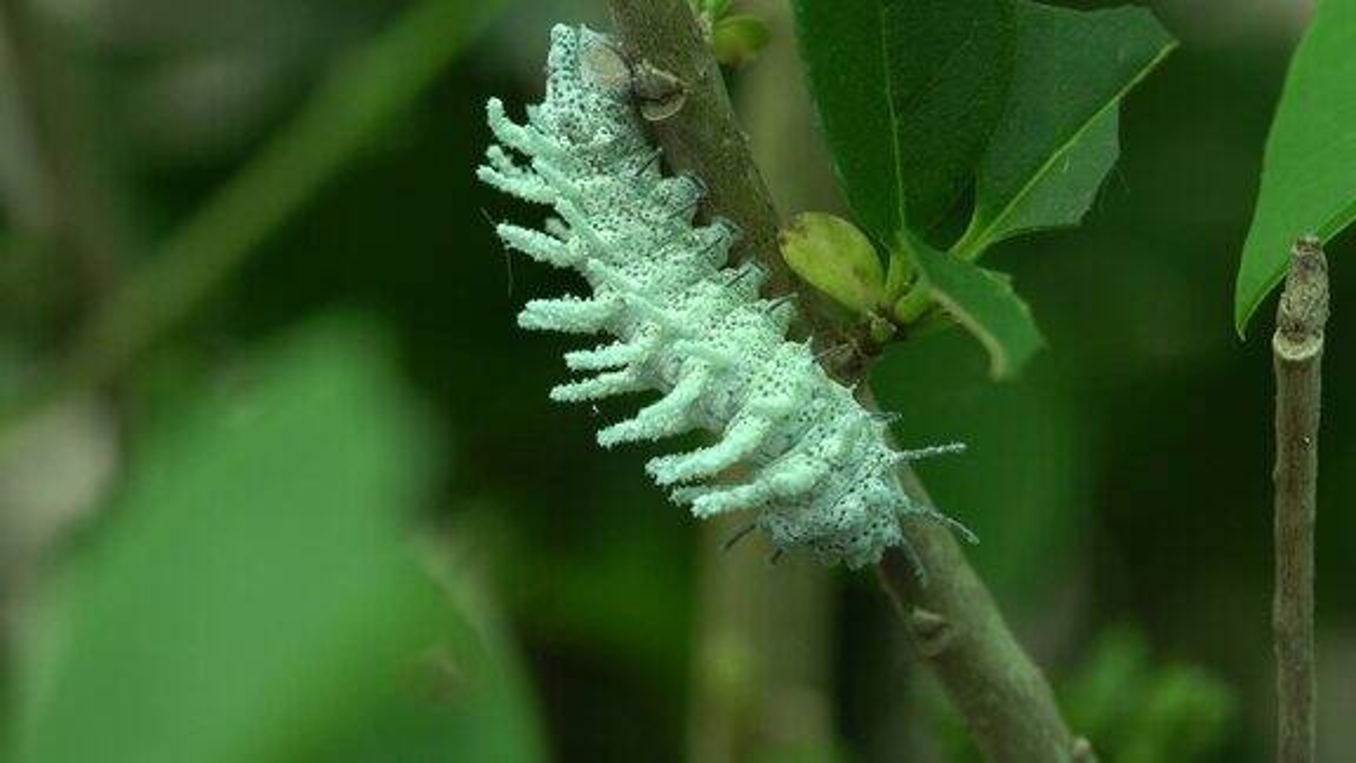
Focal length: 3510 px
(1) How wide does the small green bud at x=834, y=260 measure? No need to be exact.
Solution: Maybe 9 mm.
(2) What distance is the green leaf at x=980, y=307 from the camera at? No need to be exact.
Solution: It's about 372 mm away.
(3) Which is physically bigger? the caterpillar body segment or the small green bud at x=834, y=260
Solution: The caterpillar body segment, at its longest.
